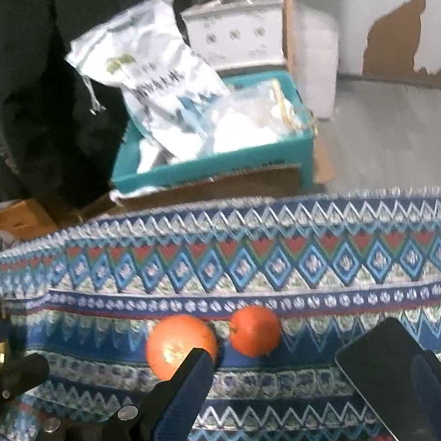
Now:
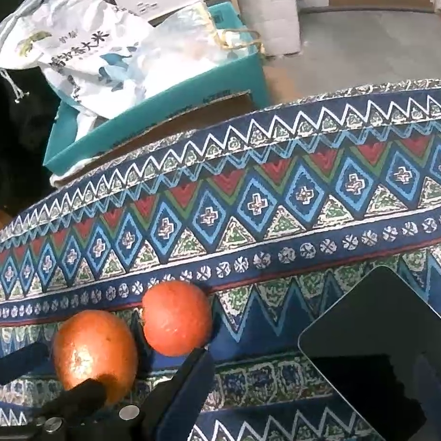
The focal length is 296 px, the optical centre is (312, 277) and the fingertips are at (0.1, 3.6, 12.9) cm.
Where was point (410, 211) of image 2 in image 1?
[413, 282]
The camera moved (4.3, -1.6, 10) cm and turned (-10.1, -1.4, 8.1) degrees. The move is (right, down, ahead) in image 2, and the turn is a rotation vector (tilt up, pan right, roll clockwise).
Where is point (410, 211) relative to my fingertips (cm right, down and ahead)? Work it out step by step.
In image 1: (413, 282)
Lens distortion: small
Without the rotation = (413, 282) rotated by (10.1, 1.4, -8.1) degrees = (419, 214)
Parallax in x = 419 − 410 = 9 px, too small to triangulate
Estimated depth ≈ 19.5 cm
Right of the camera ≈ 6.9 cm
Down from the camera ≈ -4.6 cm
From the fingertips = (right, down, depth) − fingertips = (6.9, -4.6, 19.5) − (0.1, 3.6, 12.9) = (6.8, -8.2, 6.6) cm
If I closed now, would that point be between the fingertips? no
